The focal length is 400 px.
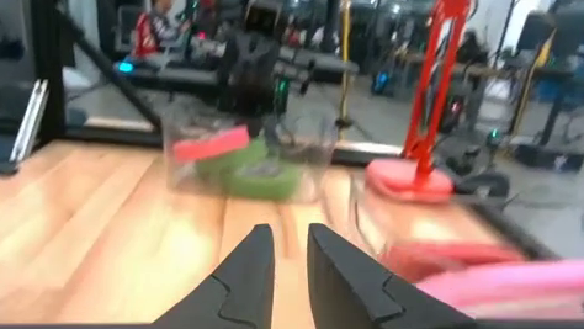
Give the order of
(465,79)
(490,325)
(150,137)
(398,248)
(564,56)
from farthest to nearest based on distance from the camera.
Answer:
(465,79)
(564,56)
(150,137)
(398,248)
(490,325)

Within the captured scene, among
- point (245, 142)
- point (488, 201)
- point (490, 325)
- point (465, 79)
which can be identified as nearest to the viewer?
point (490, 325)

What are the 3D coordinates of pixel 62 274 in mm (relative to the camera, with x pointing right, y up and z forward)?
(-217, -104, 355)

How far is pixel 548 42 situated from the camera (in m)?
4.439

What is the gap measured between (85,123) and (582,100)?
19.121 ft

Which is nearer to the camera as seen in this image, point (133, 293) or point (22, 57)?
point (133, 293)

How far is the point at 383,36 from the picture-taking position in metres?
5.327

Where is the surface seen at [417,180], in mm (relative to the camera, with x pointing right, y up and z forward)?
(205, -27, 680)

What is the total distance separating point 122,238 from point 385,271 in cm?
41.4

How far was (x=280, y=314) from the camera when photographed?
354 mm

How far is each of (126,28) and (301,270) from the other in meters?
5.876

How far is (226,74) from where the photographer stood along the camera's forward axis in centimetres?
54.6

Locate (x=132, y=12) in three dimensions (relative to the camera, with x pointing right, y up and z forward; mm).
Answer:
(-2217, 2102, 5361)

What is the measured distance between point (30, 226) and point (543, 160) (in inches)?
187.23

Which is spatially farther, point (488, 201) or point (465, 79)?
point (465, 79)

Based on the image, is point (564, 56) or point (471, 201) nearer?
point (471, 201)

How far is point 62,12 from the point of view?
632mm

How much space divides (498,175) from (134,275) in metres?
0.608

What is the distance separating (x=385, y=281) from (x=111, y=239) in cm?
41.8

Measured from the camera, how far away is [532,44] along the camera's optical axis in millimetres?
4557

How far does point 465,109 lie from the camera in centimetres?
505.7

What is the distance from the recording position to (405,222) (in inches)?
22.93

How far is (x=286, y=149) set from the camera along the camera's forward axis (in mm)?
570
